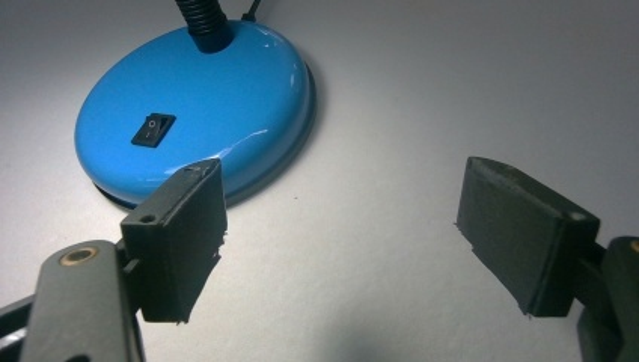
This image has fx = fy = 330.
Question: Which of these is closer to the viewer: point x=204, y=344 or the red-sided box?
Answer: no red-sided box in view

Question: I'm checking: the black rocker switch further than 4.9 inches from the camera? Reply YES or NO.
Answer: YES

